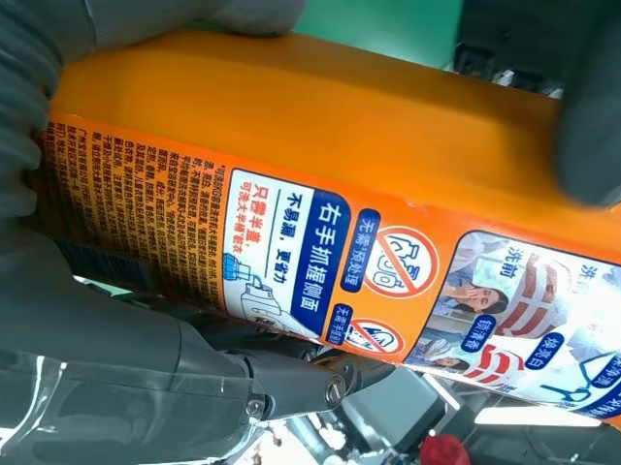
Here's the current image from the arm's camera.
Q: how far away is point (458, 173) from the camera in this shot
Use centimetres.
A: 8.1 cm
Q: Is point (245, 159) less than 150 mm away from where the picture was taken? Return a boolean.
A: true
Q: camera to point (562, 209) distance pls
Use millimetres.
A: 79 mm
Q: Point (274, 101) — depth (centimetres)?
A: 8.6 cm
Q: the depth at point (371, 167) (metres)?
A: 0.082 m
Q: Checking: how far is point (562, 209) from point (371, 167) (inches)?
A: 1.5 in
